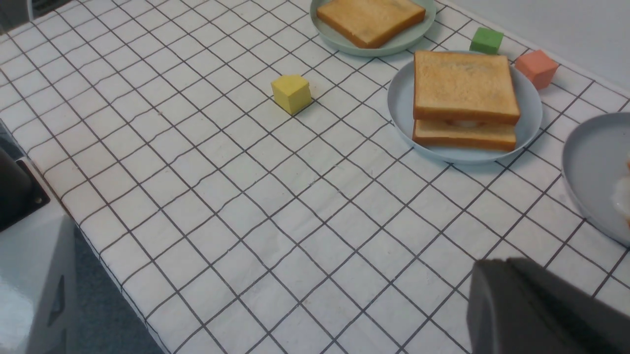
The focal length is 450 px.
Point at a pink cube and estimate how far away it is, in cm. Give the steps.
Location: (537, 65)
Edge pixels: (525, 54), (551, 80)
Apparent size = √((551 − 525)² + (80 − 54)²) = 37 px
Actual size ≈ 4.7 cm
Distance = focal length × actual size / apparent size = 450 × 4.7 / 37 = 57.2 cm
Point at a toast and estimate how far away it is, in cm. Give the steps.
Location: (368, 21)
Edge pixels: (326, 24), (416, 24)
Apparent size = 416 − 326 = 90 px
Actual size ≈ 13.4 cm
Distance = focal length × actual size / apparent size = 450 × 13.4 / 90 = 67.0 cm
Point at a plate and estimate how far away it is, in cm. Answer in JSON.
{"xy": [410, 36], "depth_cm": 65.4}
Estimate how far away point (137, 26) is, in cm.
70.5
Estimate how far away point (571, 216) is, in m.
0.482
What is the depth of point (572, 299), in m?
0.090
